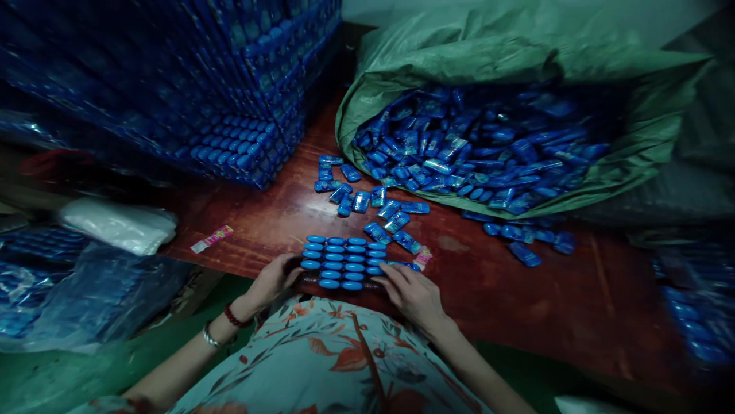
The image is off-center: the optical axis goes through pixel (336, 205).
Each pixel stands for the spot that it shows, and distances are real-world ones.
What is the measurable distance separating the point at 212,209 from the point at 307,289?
0.341 m

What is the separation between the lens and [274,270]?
11.83 inches

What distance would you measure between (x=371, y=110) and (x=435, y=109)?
0.164 meters

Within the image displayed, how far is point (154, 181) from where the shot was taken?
1.363 ft

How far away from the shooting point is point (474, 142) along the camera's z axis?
1.395 ft

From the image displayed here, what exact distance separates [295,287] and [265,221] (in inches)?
8.07

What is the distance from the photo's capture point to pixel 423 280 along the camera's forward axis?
0.281m

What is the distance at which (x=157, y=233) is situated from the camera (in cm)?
37.5

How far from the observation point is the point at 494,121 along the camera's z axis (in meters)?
0.413

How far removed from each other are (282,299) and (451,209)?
48.5cm

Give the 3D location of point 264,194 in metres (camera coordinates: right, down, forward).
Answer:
(-0.184, -0.037, 0.461)

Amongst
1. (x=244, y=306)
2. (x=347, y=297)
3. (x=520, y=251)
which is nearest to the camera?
(x=244, y=306)

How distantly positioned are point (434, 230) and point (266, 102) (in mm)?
515

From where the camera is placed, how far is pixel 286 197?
46.4cm

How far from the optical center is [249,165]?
357 mm

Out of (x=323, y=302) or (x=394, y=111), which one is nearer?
(x=323, y=302)

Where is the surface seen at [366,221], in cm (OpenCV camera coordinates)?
(7.2, 5.2, 44.3)

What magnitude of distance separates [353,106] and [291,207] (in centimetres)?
32.5

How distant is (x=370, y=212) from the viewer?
0.452 m

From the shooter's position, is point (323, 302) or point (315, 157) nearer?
point (323, 302)

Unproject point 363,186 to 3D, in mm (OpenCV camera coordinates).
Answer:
(72, -69, 490)

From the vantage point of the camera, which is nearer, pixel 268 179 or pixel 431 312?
pixel 431 312

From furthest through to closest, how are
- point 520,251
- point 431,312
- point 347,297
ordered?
1. point 520,251
2. point 347,297
3. point 431,312
